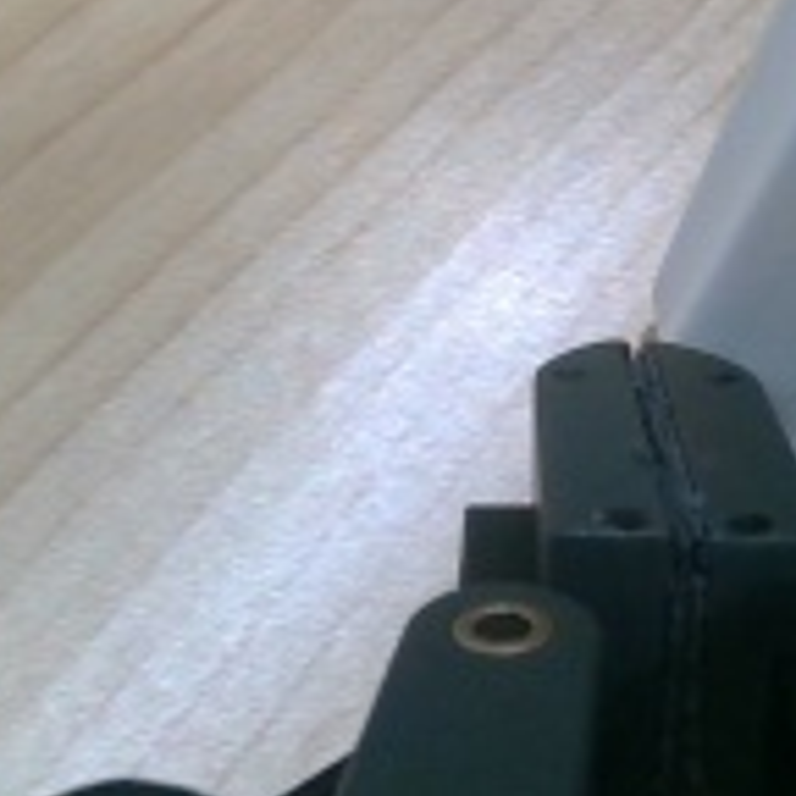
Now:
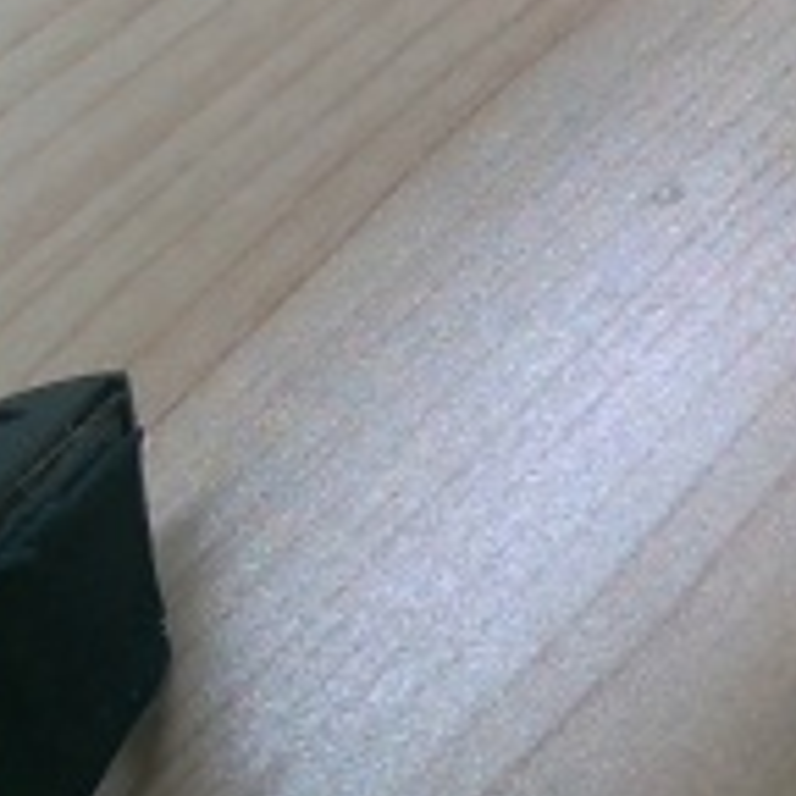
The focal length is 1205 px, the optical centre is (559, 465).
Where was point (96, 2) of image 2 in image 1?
[319, 140]
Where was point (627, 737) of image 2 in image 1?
out of view
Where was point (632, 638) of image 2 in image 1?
out of view
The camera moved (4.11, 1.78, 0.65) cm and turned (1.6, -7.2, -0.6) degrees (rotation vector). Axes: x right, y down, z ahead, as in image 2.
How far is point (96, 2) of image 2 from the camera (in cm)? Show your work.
Match in image 1: (319, 140)
Lens distortion: small
With the camera's turn undone = (319, 140) rotated by (-1.6, 7.2, 0.6) degrees = (478, 179)
Parallax in x = 478 - 96 = 382 px
Pixels from centre = 478 - 559 = -81 px
Depth = (focal length * move right - pixels from centre * move ahead) / parallax = (1205 * 4.11 - (-81) * 0.65) / 382 = (4952.55 - (-52.65)) / 382 = 5005.2 / 382 = 13.1 cm
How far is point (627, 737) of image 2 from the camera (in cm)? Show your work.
Match in image 1: out of view, so can't triangulate
Estimated depth: about 9.9 cm
